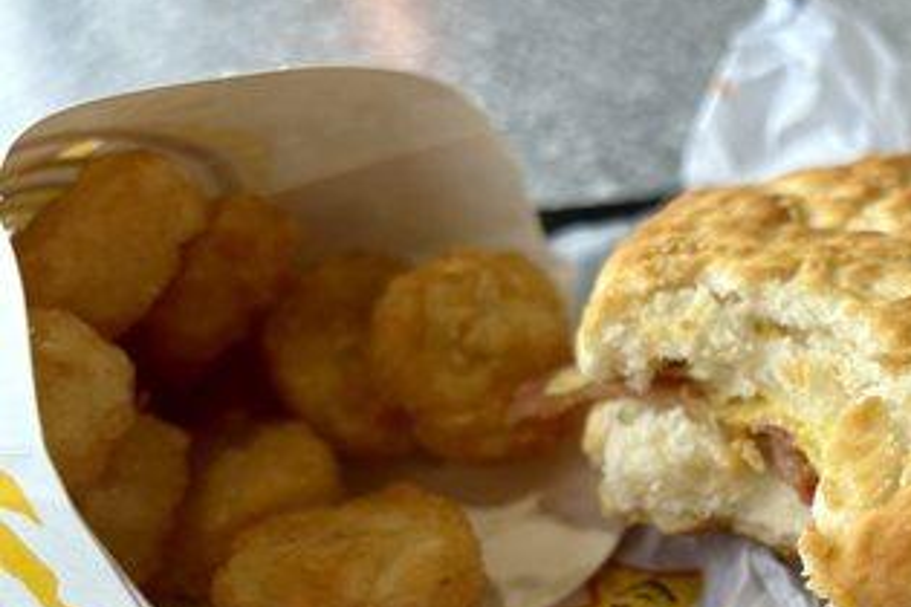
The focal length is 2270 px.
What's the straight distance from the fried potato round @ [357, 576] over to the bacon strip @ [663, 388]?
Answer: Around 1.7 in.
